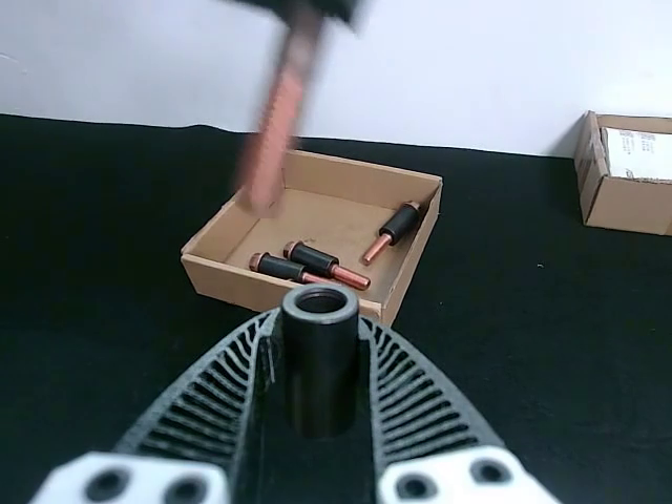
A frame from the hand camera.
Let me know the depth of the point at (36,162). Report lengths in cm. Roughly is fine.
56 cm
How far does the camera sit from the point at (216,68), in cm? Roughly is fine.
50 cm
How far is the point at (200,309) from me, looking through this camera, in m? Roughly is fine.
0.37 m
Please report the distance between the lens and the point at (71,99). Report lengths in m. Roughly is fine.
0.57 m
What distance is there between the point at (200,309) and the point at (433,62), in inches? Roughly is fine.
12 in
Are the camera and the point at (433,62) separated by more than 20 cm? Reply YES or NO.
YES
